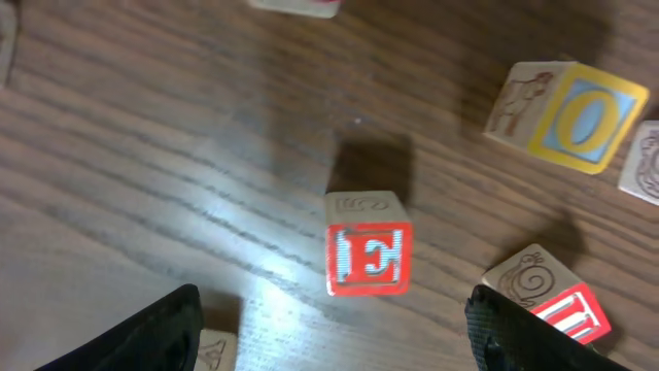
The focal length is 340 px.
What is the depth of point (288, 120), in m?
0.132
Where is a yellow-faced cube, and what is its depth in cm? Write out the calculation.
Pixel: (568, 107)
Endpoints: (549, 160), (584, 65)
Size in the image = sqrt((584 - 549)^2 + (160 - 65)^2) = 101 px
Actual size ≈ 3.0 cm
Distance = focal length * actual size / size in the image = 340 * 3.0 / 101 = 10.1 cm
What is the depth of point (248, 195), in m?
0.142
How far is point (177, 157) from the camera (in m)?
0.135
